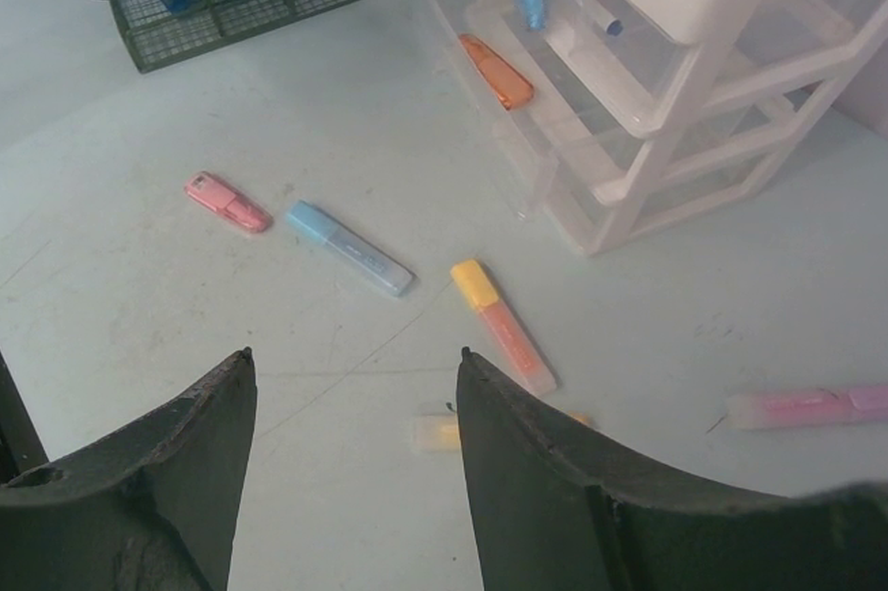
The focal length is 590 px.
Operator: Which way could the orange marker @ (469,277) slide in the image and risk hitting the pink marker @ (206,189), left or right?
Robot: left
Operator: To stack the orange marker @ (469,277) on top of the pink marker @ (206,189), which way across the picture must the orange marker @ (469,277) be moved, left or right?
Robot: left
